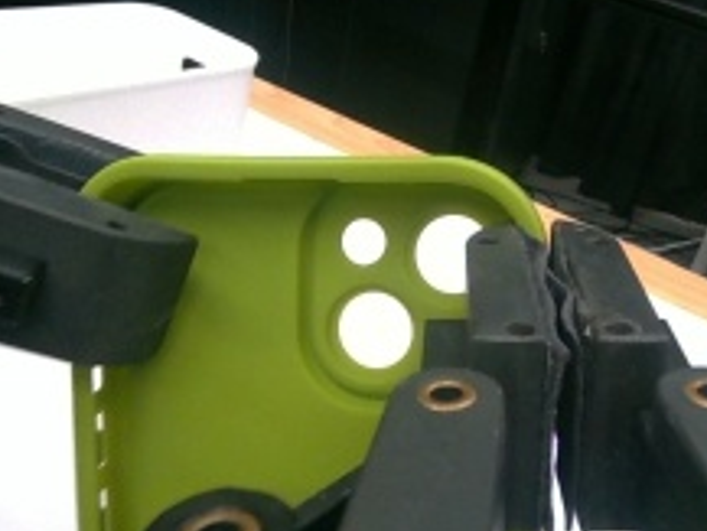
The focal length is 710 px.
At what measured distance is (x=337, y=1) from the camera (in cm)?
158.4

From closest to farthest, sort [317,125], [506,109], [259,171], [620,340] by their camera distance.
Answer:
[620,340] < [259,171] < [317,125] < [506,109]

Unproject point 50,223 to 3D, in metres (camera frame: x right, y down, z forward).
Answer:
(-0.039, -0.006, 0.102)

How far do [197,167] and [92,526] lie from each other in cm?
6.5

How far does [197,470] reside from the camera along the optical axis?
0.117 meters

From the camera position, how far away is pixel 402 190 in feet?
0.308

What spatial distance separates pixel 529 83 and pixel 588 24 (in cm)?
60.7

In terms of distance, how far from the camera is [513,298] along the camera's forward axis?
78 millimetres

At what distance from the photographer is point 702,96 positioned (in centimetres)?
186.2

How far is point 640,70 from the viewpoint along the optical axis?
1905mm

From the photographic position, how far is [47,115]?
0.309m

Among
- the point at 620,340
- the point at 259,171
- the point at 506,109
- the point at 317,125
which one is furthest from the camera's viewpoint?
the point at 506,109

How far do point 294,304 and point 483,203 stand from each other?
29mm

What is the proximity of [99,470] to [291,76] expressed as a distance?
5.079 ft

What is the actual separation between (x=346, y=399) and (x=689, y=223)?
2188mm

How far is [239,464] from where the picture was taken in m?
0.106

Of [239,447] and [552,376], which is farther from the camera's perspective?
[239,447]

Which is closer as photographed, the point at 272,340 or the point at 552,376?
the point at 552,376

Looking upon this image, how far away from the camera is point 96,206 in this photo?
10.8cm

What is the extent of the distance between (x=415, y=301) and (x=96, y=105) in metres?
0.263

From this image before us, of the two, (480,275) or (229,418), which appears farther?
(229,418)

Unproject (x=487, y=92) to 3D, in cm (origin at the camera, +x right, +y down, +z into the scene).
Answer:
(29.8, -38.6, 154.5)

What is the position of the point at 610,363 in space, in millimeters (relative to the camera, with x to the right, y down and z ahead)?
(26, 10, 70)
